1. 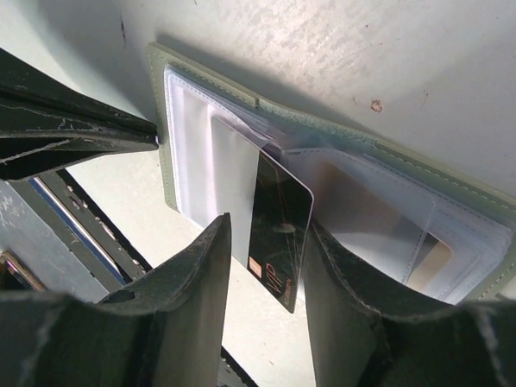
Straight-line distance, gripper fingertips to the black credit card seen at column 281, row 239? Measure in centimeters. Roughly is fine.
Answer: 1 cm.
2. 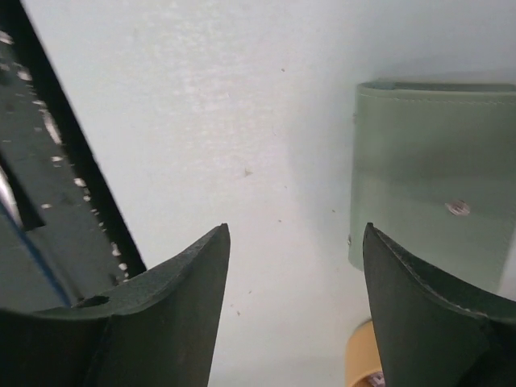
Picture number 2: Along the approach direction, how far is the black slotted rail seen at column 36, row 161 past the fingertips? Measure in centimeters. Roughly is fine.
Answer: 6 cm.
